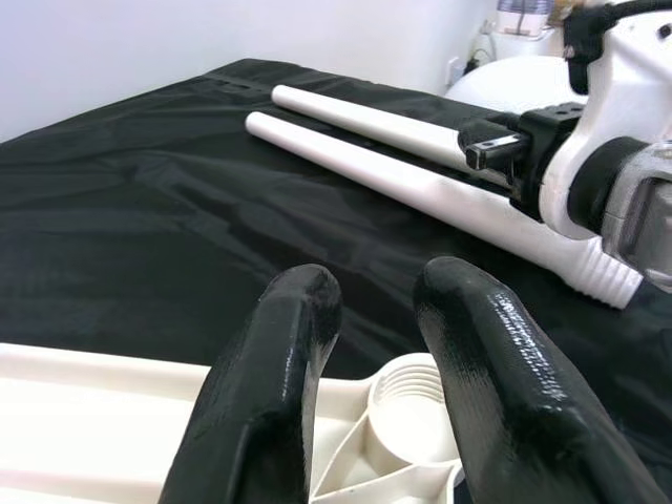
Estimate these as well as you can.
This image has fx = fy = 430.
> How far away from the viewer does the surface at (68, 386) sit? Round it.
20 cm.
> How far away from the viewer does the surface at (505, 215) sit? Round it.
29 cm.
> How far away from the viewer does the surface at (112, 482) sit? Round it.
16 cm.
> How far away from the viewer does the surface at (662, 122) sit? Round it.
20 cm.
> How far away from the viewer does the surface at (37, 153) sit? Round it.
39 cm.
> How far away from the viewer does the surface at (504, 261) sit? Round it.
29 cm.
